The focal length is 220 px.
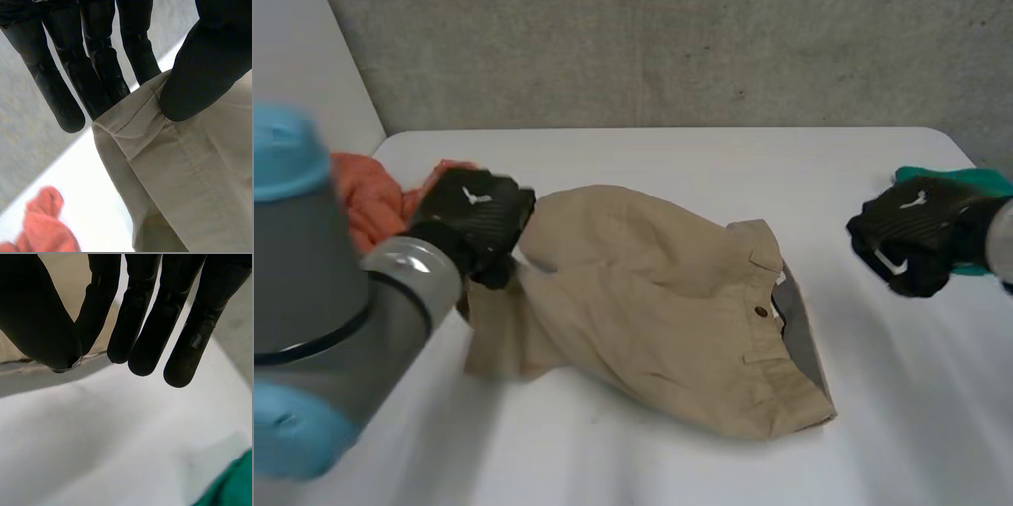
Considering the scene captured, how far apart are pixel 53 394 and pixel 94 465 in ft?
0.338

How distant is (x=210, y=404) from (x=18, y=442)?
0.383m

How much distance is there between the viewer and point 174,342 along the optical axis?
1.721 feet

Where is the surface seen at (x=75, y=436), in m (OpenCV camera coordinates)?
(-0.062, 0.070, 0.273)

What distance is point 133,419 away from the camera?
33.9 cm

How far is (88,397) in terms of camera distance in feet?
1.025

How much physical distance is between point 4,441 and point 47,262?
1.088ft

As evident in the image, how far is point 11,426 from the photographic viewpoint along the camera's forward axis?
23.5 centimetres

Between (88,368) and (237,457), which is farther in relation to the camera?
(237,457)

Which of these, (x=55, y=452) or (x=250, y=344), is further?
(x=250, y=344)

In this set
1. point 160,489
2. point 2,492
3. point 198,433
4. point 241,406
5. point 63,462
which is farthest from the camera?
point 241,406

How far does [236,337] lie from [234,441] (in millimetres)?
311

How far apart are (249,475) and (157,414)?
16.8 centimetres

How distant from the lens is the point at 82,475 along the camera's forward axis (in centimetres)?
25.4

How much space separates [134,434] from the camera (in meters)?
0.326

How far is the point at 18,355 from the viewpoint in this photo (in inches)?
11.05

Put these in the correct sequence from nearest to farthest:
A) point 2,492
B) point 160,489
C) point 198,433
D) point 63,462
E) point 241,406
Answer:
point 2,492 < point 63,462 < point 160,489 < point 198,433 < point 241,406

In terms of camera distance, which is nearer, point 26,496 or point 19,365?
point 26,496

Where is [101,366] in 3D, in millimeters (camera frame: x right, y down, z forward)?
(-40, -21, 355)

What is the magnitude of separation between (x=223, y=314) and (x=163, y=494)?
533mm

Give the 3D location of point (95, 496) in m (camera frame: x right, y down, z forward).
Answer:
(-0.035, 0.133, 0.250)

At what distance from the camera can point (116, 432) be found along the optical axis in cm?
30.9

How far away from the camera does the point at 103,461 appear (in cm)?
27.7
